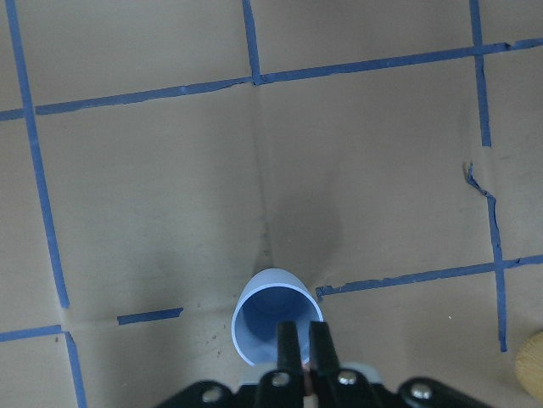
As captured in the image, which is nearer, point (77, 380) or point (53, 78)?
point (53, 78)

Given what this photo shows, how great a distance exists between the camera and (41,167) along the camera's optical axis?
0.419 meters

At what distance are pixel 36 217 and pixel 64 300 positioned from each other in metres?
0.096

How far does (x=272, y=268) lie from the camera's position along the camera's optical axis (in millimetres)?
428

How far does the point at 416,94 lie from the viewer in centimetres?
42.1

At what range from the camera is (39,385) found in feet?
1.437

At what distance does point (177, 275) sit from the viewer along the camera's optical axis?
1.416 ft

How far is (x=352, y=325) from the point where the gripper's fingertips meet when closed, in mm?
301

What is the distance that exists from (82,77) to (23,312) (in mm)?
264

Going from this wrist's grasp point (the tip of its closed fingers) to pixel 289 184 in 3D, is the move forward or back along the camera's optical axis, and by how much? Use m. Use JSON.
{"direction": "forward", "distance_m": 0.267}

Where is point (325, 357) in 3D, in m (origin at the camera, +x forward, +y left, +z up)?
(0.128, -0.016, -0.051)

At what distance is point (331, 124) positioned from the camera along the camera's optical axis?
422 mm

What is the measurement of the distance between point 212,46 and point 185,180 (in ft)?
0.474

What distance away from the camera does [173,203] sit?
0.425 metres

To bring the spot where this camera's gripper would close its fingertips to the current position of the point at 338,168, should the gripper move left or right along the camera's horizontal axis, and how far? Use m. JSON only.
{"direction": "right", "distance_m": 0.056}

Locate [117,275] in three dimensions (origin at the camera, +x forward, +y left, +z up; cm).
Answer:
(43.0, 17.5, -8.2)

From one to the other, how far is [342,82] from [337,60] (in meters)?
0.023

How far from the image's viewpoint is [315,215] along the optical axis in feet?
1.409

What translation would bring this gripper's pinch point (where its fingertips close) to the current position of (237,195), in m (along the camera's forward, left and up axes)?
(0.266, 0.053, 0.067)

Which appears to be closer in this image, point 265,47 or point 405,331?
point 265,47

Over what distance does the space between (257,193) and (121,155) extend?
5.93 inches

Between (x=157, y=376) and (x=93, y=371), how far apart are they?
0.071 m

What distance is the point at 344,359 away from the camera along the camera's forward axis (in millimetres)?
443

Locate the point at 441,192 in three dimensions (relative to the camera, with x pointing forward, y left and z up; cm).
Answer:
(43.0, -18.1, 1.0)
